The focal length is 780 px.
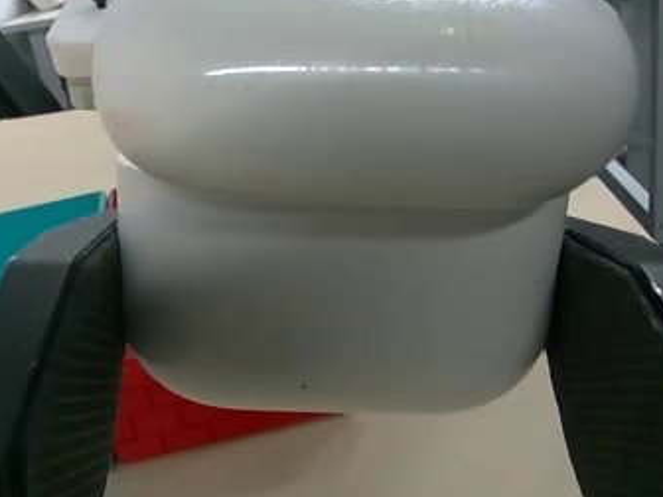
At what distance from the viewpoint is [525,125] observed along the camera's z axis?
7.3 cm

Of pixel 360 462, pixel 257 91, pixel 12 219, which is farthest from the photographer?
pixel 12 219

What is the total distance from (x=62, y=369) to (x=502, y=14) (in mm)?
53

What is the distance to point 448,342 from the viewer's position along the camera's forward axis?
0.284 ft

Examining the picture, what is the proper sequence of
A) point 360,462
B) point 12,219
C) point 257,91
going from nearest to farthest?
point 257,91, point 360,462, point 12,219

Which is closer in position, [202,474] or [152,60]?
[152,60]

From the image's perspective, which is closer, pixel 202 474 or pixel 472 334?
pixel 472 334

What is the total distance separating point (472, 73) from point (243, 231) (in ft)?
0.093

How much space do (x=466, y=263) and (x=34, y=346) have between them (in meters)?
0.044

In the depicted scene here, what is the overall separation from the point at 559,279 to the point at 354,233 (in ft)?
0.087

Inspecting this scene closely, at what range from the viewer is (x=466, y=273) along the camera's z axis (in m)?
0.084

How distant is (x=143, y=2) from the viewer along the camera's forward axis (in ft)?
0.250

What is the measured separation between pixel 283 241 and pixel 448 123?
21 millimetres

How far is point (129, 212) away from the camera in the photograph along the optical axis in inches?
3.36

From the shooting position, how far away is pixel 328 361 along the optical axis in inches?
3.43

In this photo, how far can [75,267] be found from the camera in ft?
0.254

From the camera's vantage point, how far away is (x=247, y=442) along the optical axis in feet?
0.835

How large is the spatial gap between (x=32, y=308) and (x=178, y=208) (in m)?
0.019

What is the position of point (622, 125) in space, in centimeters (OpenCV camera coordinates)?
(2.9, -1.2, 7.8)

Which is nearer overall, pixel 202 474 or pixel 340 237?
pixel 340 237

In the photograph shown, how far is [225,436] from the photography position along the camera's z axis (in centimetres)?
25.1

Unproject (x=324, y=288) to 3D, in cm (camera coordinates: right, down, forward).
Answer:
(-0.1, 0.4, 8.4)

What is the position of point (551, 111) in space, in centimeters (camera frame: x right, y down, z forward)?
(2.0, -1.3, 7.3)
